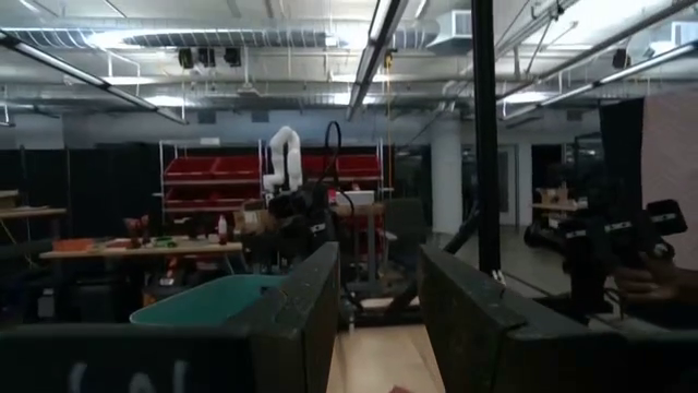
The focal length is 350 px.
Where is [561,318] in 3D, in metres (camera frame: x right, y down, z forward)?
(0.037, 0.021, 0.063)

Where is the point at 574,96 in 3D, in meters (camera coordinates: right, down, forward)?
(2.613, -1.208, 4.107)

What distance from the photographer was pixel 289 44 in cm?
323.0

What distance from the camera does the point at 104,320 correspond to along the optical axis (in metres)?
2.444

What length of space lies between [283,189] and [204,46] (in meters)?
1.772

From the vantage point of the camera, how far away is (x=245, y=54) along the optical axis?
377.4 cm

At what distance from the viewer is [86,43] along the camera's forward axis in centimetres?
310.3

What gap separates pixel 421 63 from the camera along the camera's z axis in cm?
381.1

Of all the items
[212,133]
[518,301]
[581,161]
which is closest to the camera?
[518,301]

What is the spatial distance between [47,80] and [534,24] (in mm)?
4828

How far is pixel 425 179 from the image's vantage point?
4376 mm

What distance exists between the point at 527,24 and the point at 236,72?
291.4 centimetres

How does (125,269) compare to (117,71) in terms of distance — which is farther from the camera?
(117,71)

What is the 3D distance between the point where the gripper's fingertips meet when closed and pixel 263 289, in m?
0.652

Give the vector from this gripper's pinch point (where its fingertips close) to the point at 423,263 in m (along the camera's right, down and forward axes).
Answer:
(0.010, -0.001, -0.011)

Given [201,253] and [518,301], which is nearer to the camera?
[518,301]

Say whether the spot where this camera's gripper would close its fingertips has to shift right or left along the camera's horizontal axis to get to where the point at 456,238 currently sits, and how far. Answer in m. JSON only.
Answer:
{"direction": "right", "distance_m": 0.214}

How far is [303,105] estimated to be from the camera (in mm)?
4570

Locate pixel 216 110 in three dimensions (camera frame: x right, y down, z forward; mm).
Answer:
(-1760, -1156, 4587)

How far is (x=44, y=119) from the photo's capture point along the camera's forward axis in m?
4.414

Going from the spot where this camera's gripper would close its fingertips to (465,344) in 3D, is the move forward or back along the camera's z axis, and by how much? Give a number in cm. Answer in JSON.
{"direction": "back", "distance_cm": 3.6}

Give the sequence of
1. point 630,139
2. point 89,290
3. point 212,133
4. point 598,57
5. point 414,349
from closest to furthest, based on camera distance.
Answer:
1. point 414,349
2. point 630,139
3. point 89,290
4. point 598,57
5. point 212,133

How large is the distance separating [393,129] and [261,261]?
13.242 ft

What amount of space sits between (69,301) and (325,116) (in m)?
3.293

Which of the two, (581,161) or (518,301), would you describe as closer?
(518,301)

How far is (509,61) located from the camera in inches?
125.83

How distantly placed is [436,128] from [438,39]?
168.8 centimetres
